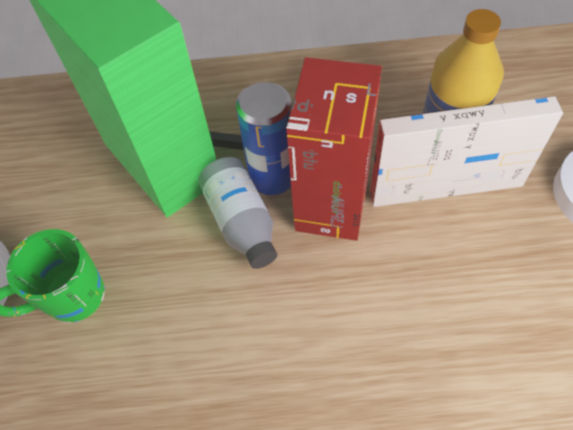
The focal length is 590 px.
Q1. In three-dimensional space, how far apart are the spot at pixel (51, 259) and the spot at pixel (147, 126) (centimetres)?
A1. 18.2

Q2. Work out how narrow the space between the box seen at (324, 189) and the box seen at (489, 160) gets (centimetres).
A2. 0.5

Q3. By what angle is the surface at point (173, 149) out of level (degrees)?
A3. 90

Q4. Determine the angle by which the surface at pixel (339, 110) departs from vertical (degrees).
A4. 90

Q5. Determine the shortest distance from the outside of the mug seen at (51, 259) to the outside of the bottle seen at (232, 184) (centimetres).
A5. 13.0

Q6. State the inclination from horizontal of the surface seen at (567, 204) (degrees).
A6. 89

